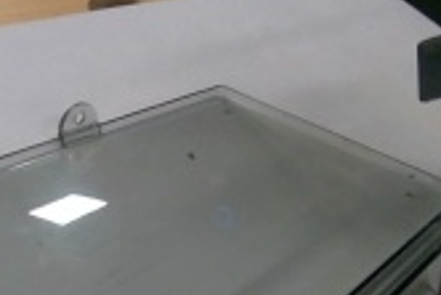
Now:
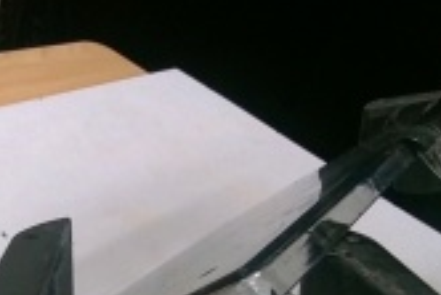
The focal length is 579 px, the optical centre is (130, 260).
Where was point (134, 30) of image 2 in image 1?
out of view
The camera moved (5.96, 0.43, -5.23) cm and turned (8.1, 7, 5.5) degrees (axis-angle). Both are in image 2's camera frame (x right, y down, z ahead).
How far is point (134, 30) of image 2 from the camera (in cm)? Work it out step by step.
In image 1: out of view, so can't triangulate
Depth ≈ 118.4 cm
